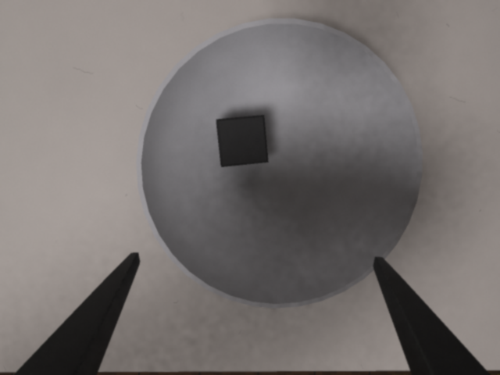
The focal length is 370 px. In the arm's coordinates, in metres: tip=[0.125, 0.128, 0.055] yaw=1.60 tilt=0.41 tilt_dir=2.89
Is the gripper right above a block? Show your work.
Block: at (242, 141)
Spot straight below the gripper: (235, 203)
Gap right in the picture: about 0.002 m
Gap up in the picture: about 0.044 m
Picture right, in the arm's axes = (cos(yaw), sin(yaw)) = (cos(1.60), sin(1.60)) = (-0.029, 1.000)
Picture up, in the arm's axes = (-sin(yaw), cos(yaw)) = (-1.000, -0.029)
Move = gap right * picture right + gap up * picture up = 0.002 * (-0.029, 1.000) + 0.044 * (-1.000, -0.029) = (-0.044, 0.001) m
New position = tip + move = (0.125, 0.128) + (-0.044, 0.001) = (0.081, 0.129) m
Length of the move = sqrt((-0.044)^2 + 0.001^2) = 0.044 m
Lined up (within 0.02 m)? 0.044 >= 0.02, so no
